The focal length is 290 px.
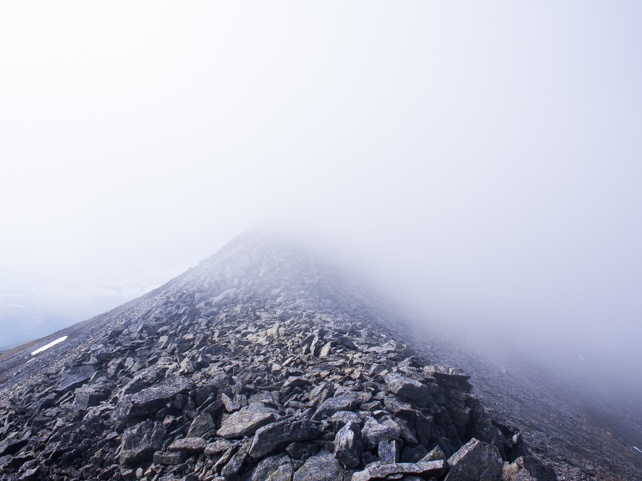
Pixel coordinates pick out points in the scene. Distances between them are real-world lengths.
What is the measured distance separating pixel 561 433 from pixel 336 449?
25.1m

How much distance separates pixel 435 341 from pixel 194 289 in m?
32.0

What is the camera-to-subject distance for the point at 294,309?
28.6m

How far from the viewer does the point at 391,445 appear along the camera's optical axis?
9.59 metres

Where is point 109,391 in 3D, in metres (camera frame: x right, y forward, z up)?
(-12.41, 17.76, -9.19)

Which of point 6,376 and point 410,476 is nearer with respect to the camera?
point 410,476

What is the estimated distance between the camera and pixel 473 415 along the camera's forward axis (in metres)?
13.6

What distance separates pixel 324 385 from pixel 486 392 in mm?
21336

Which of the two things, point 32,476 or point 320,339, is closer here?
point 32,476

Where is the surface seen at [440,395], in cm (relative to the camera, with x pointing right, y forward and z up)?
(605, 1416, -797)

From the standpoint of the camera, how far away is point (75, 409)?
1638cm

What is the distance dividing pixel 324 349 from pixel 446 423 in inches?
313

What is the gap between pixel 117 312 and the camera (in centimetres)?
4441

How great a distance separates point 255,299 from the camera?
31.4 meters

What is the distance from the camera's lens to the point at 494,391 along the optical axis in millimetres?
28020

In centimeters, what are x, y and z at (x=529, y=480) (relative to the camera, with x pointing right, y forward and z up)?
(747, 988, -874)

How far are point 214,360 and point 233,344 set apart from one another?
106 inches

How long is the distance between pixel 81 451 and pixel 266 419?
8617 mm

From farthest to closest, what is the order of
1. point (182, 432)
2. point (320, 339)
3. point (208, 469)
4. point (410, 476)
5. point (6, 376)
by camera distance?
point (6, 376) → point (320, 339) → point (182, 432) → point (208, 469) → point (410, 476)

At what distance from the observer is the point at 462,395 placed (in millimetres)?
14285

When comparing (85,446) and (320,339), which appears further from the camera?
(320,339)

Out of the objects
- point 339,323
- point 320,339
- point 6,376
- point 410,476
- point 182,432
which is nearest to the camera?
point 410,476

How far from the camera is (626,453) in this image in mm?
23858
